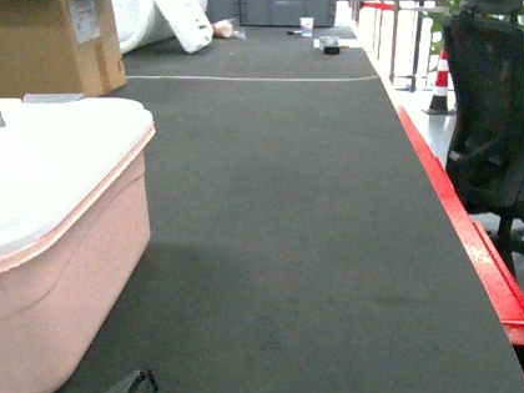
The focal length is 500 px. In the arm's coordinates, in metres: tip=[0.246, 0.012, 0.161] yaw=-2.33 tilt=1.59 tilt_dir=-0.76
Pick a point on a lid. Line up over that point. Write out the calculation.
Lid: at (1, 186)
Where the gripper would land: below the image
Error right in the image ≈ -0.216 m
Error up in the image ≈ 0.241 m
Image right, in the arm's axes = (cos(yaw), sin(yaw)) = (cos(-2.33), sin(-2.33)) = (-0.688, -0.725)
Image up, in the arm's axes = (-sin(yaw), cos(yaw)) = (0.725, -0.688)
Move = error right × image right + error up × image up = -0.216 × (-0.688, -0.725) + 0.241 × (0.725, -0.688) = (0.323, -0.009) m
Target = tip + move = (0.246, 0.012) + (0.323, -0.009) = (0.569, 0.003) m
Distance to move = √(0.323² + (-0.009)²) = 0.323 m
Lined up to begin with (within 0.02 m)? 0.323 ≥ 0.02, so no
